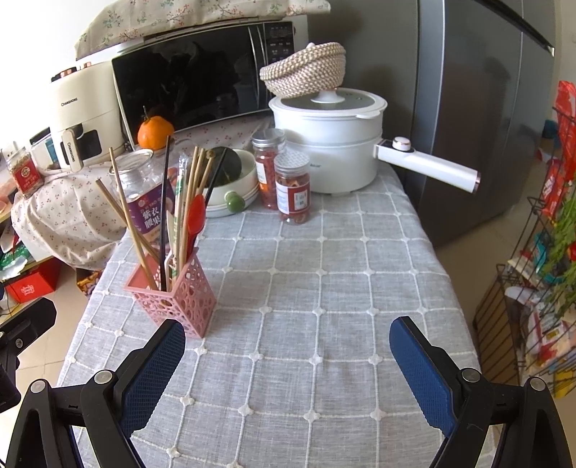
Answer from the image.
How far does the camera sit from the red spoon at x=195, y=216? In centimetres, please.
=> 27.3 cm
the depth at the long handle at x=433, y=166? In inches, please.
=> 16.7 in
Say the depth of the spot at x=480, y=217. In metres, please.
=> 0.844 m
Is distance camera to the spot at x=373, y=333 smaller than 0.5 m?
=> Yes
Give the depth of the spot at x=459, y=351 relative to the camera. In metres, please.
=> 0.270 m
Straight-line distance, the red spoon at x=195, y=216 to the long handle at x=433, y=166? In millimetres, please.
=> 415 mm
